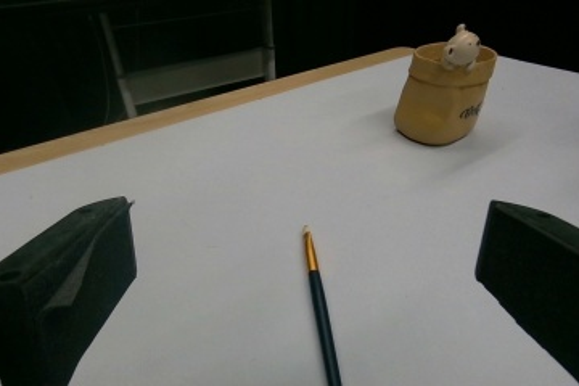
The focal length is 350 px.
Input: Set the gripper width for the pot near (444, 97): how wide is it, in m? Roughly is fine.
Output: Approximately 0.07 m.
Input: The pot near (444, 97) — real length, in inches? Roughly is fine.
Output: Approximately 4 in.
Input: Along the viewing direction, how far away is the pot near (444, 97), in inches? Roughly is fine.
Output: Approximately 12 in.
